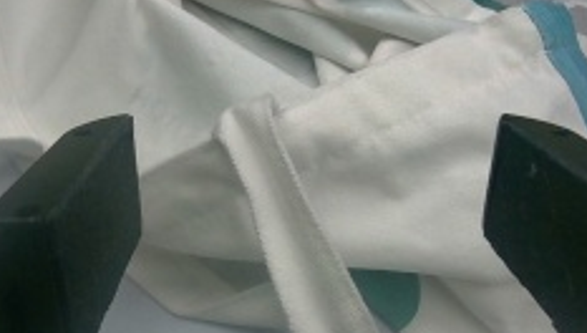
[INFO] viewer distance to the strap at 301,245: 15.1cm
[INFO] the surface at 248,16 z distance from camera: 32.0cm
[INFO] the surface at 396,152 distance from viewpoint: 19.1cm
[INFO] camera range to the surface at 91,102: 22.9cm
[INFO] far object the surface at 298,107 vs the surface at 563,122: The surface at 563,122
[INFO] estimated 3D distance, the surface at 452,316 to the strap at 301,245: 11.1cm
[INFO] sensor-to-surface at 222,132 distance: 16.3cm
[INFO] the surface at 452,316 z distance from camera: 23.1cm
